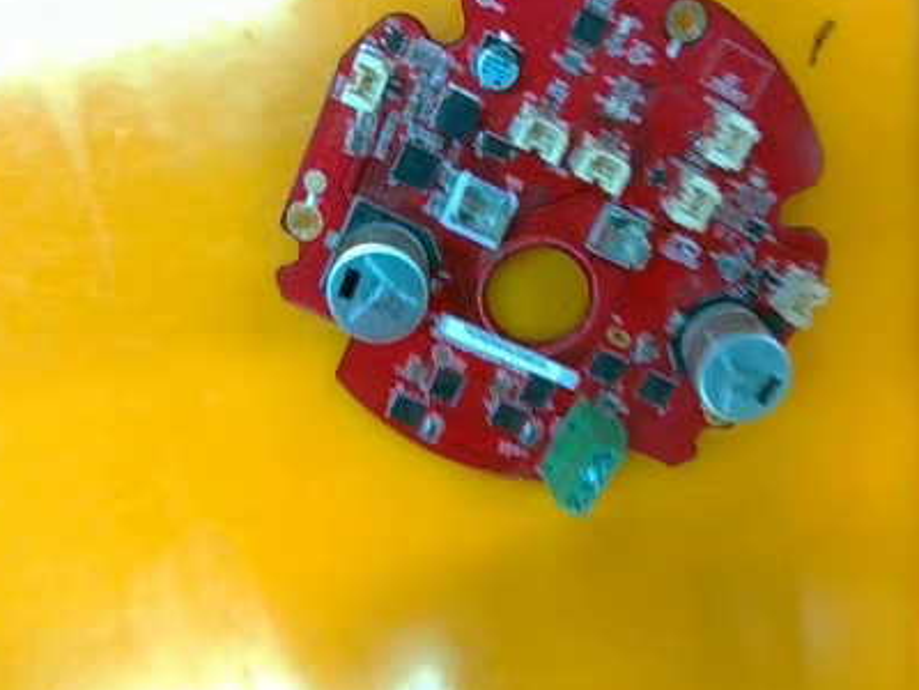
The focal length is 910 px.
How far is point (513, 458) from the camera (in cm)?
17.7
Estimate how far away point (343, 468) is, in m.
0.178
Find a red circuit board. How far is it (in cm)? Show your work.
Location: (651, 100)
Opposite edges: (318, 124), (788, 304)
Size in the image = √((788 - 318)² + (304 - 124)²) = 503 px
Physical size ≈ 8.5 cm
Depth = focal length × physical size / size in the image = 910 × 8.5 / 503 = 15.4 cm
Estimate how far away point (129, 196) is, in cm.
15.4
